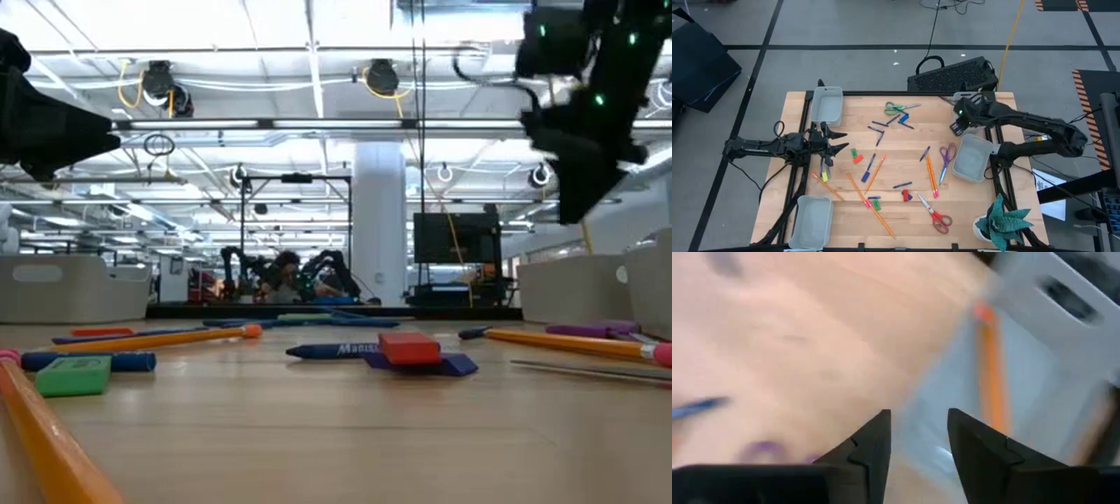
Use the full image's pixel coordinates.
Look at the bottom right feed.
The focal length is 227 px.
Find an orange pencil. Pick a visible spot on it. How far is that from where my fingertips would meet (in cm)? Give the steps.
Where the fingertips would meet: pixel (919, 417), depth ≈ 10.9 cm
Orange pencil: pixel (990, 372), depth ≈ 24.6 cm
Forward = object depth - fingertip depth = 24.6 - 10.9 = 13.7 cm
Right of the fingertips ≈ 9.1 cm
Down from the fingertips ≈ -2.6 cm
Straight-line distance = √(forward² + right² + down²) = √(13.7² + 9.1² + (-2.6)²) = 16.7 cm
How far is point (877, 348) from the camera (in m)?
0.235
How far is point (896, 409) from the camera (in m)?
0.231
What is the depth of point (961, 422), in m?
0.088
